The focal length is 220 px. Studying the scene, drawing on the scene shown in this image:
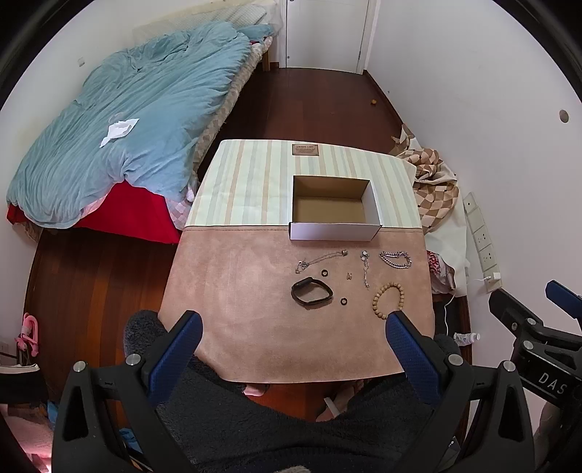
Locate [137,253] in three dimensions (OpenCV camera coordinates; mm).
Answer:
(-766, 33, 911)

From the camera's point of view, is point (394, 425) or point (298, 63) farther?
point (298, 63)

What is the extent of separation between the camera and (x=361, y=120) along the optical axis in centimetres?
141.0

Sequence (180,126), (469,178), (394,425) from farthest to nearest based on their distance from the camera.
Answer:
1. (469,178)
2. (180,126)
3. (394,425)

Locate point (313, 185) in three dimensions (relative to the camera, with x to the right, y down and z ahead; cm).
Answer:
(4.7, -13.6, 48.2)

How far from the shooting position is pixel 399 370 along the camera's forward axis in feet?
1.157

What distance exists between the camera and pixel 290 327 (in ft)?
1.286

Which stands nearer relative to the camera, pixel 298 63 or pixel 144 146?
pixel 144 146

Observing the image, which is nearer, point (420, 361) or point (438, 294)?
point (420, 361)

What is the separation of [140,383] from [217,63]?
1.080 meters

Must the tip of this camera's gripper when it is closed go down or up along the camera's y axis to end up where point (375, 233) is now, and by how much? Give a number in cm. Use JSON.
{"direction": "up", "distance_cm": 6.2}

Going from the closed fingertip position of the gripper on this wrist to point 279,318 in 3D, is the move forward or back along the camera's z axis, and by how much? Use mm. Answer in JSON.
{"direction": "forward", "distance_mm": 268}

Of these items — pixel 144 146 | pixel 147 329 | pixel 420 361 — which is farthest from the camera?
pixel 144 146

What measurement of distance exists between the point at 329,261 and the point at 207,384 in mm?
332

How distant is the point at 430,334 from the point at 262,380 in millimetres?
352

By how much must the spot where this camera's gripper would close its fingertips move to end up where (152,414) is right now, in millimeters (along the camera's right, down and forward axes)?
(-41, 14, -89)

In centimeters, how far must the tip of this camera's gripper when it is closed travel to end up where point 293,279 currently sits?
30.3

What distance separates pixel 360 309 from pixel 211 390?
12.26 inches

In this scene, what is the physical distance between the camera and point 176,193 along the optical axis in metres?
0.524

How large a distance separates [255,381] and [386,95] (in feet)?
6.984

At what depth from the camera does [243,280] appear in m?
0.428

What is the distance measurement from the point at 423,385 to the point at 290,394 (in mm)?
790

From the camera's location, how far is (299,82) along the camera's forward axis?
1.672 metres

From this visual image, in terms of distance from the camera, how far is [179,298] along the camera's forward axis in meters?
0.404

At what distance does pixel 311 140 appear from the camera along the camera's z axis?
127.0cm

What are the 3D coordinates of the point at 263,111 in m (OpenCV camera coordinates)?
(-0.213, -0.992, 1.413)

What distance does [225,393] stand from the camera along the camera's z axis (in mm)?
305
